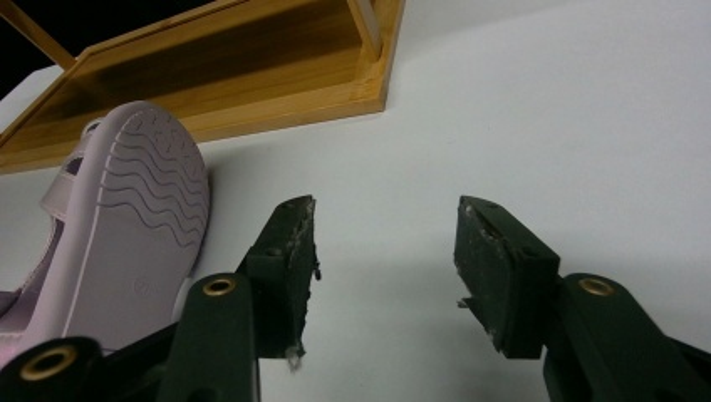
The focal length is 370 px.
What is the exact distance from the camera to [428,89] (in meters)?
0.20

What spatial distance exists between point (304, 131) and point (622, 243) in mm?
164

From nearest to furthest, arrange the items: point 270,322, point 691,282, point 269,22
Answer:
point 270,322, point 691,282, point 269,22

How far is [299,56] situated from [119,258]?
7.42 inches

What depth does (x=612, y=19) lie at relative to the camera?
181 mm

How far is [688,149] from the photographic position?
0.13m

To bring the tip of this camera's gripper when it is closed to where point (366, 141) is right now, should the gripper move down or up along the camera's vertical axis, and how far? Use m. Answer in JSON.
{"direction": "up", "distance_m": 0.038}

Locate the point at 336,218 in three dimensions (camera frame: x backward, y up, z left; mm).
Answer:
(-170, -8, 9)

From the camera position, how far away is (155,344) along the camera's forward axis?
6.4 centimetres

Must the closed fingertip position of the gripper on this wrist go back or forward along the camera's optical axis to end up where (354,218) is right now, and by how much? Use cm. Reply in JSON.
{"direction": "forward", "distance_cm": 5.4}

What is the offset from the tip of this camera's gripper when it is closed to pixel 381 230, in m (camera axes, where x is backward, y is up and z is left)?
(-0.045, -0.006, -0.003)

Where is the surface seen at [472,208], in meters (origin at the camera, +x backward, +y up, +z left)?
(-0.091, -0.002, -0.029)

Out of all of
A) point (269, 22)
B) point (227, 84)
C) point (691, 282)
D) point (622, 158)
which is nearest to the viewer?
point (691, 282)

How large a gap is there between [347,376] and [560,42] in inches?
7.35

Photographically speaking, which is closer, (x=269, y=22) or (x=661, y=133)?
(x=661, y=133)

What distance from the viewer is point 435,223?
5.89 inches

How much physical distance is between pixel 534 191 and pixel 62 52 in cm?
57.4

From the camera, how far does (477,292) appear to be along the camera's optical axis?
87mm

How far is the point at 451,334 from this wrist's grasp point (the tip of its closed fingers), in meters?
0.05

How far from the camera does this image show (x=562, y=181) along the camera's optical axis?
140mm

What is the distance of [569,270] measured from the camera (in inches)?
4.77

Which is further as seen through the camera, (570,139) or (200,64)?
(200,64)

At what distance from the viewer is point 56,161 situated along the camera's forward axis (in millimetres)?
319

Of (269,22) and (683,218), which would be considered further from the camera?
(269,22)

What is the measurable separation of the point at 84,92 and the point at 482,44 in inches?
16.60

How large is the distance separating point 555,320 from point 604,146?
10.5cm

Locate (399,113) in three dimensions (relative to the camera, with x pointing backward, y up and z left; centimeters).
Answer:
(-19.7, 4.7, -2.4)
